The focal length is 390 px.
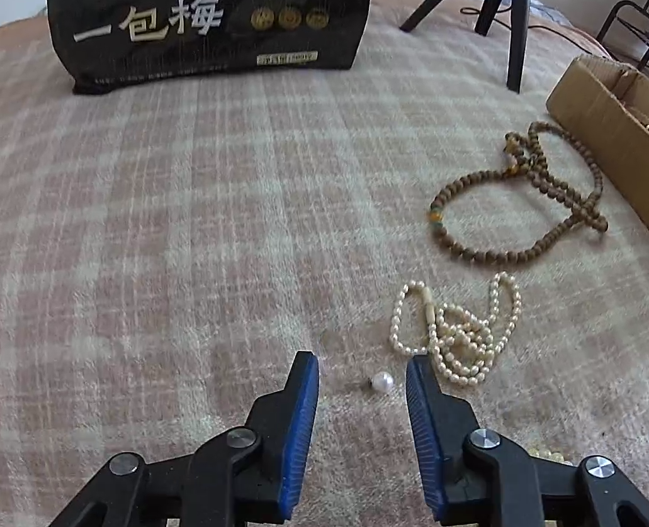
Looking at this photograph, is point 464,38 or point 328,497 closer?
point 328,497

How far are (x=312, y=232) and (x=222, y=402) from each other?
0.09 m

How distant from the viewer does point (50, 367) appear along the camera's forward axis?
140 mm

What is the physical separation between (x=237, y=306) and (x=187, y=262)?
0.110 ft

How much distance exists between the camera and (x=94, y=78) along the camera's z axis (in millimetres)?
237

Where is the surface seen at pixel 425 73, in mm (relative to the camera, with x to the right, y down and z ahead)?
(84, -164, 298)

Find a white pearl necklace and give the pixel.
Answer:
(456, 332)

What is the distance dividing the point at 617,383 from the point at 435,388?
154 mm

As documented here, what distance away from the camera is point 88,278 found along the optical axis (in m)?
0.17

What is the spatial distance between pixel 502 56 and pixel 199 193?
0.36 meters

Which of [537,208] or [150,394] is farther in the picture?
[537,208]

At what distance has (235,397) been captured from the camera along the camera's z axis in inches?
5.85

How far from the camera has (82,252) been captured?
0.564 feet

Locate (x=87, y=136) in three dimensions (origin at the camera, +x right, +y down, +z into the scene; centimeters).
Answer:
(-16.1, -8.4, 21.6)

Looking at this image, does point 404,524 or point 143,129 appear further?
point 143,129

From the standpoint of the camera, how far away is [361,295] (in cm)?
17.9

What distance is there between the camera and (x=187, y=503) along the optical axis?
0.189 ft

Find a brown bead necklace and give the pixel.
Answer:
(528, 197)

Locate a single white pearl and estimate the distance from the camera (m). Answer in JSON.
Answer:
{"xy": [381, 383], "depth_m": 0.155}

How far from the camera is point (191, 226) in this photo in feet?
0.62
